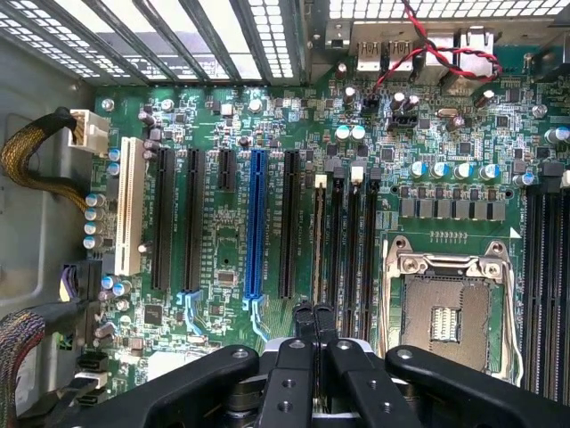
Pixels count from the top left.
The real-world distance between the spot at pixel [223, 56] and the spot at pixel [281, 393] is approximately 16.9 cm.
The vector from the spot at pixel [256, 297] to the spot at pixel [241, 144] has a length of 9.5 cm.
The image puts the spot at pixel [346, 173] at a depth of 21.5 cm.
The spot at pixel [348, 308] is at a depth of 21.1 cm.
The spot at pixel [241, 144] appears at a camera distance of 22.2 cm.
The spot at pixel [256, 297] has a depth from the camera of 21.0 cm.
